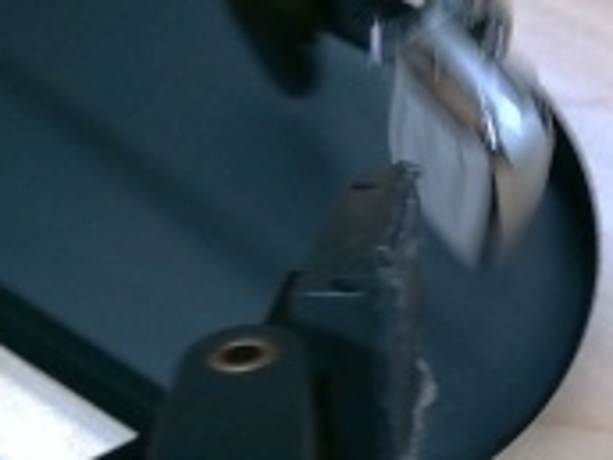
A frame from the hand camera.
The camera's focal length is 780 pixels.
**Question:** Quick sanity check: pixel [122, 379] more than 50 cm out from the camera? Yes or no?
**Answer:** no

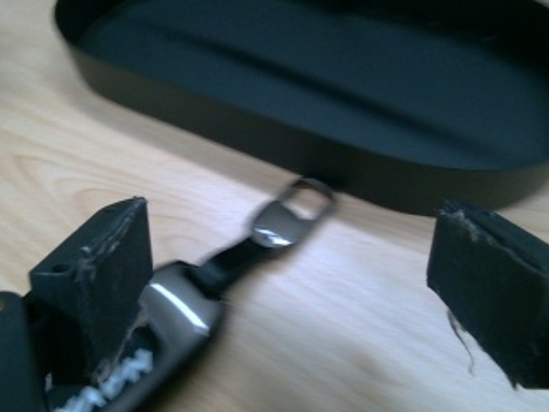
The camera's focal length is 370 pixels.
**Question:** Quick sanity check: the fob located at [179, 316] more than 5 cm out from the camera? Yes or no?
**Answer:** yes

